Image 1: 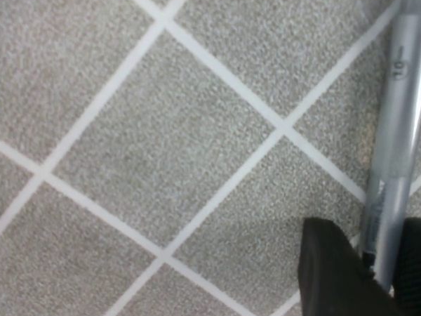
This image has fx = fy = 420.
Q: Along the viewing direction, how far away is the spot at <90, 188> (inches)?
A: 4.7
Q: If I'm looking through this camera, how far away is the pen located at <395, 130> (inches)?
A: 4.3
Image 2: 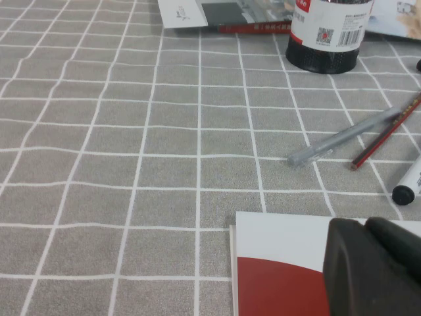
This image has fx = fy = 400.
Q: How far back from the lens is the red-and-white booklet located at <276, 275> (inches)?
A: 9.8
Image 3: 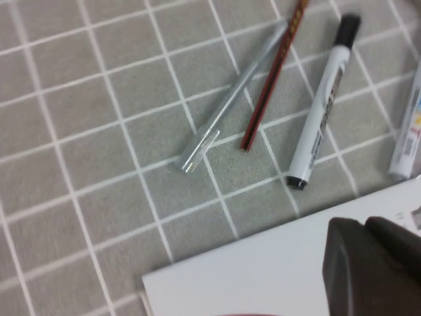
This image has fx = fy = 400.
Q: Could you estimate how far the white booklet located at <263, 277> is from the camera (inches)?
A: 11.1
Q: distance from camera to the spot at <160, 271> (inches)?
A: 10.9
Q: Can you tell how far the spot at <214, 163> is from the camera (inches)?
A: 11.8
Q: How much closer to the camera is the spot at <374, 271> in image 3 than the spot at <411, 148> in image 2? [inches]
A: 11.0
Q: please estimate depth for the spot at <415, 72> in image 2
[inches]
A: 18.5
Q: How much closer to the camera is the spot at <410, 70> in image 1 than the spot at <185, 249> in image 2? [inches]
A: 6.4
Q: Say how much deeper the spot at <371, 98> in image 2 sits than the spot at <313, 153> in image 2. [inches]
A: 3.0
